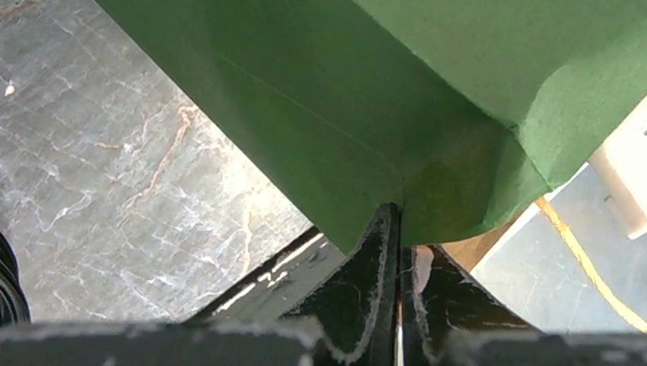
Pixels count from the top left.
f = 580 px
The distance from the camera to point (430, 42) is 0.10 m.
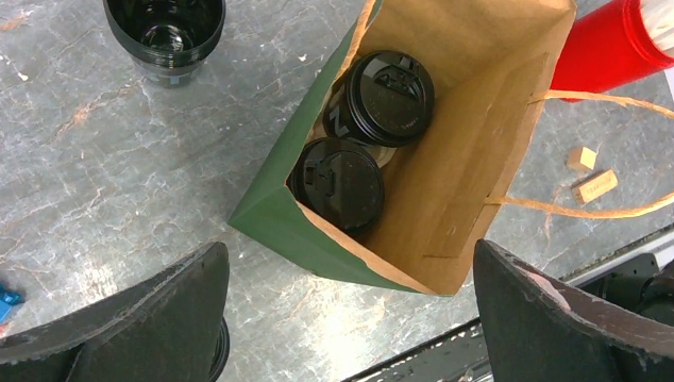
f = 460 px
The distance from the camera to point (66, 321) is 0.09 m.
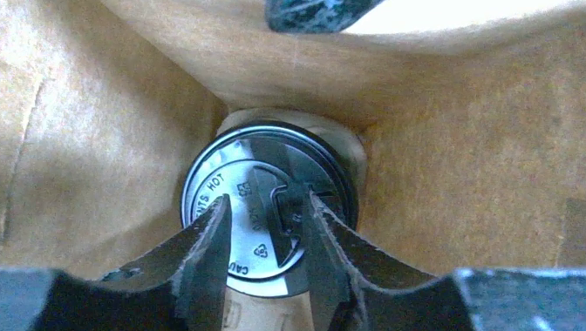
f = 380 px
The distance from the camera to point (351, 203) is 0.17 m.
